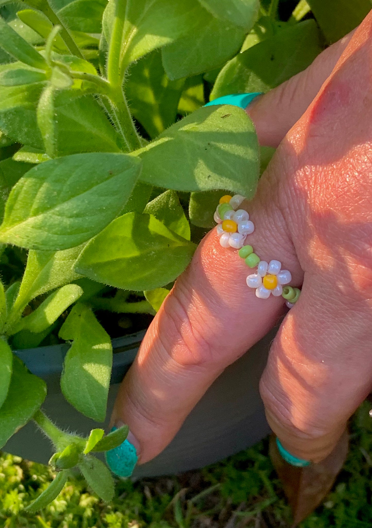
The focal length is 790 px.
<question>What's the depth to the green leaf at [205, 152]? Answer in centimeters. Number only.</question>
<answer>22.0</answer>
<question>What's the distance to point [257, 250] from the camera position? Answer in centimeters. Number only.</question>
<answer>24.8</answer>
<question>Compute the depth of point [75, 119] in camera coordinates. Answer in centimeters. Number only.</question>
<answer>24.4</answer>
<question>Is point [62, 272] less than 20 centimetres from the camera?</question>
<answer>No.</answer>
<question>What's the range from the camera to point [238, 249]? Answer in centimeters. Number only.</question>
<answer>24.9</answer>
